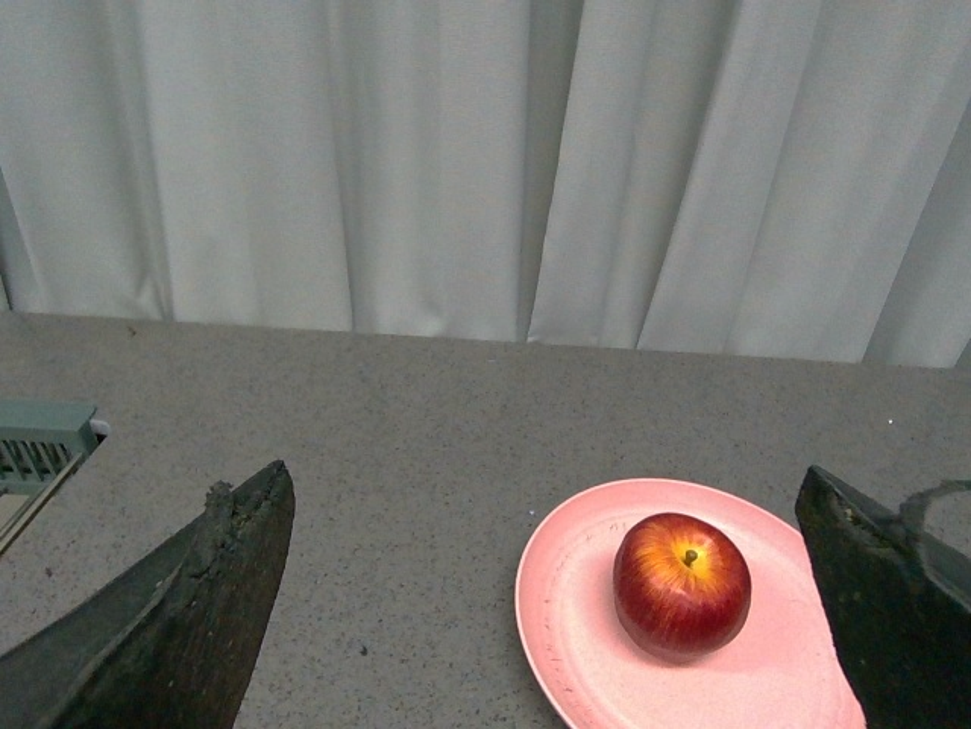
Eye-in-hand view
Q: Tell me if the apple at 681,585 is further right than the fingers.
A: Yes
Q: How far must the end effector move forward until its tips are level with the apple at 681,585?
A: 153 mm in the pointing direction.
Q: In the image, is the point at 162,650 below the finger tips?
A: Yes.
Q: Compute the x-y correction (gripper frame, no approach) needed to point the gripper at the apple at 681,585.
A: Move the gripper 100 mm right and 204 mm down.
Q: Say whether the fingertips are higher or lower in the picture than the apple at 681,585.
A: The fingertips are higher in the picture.
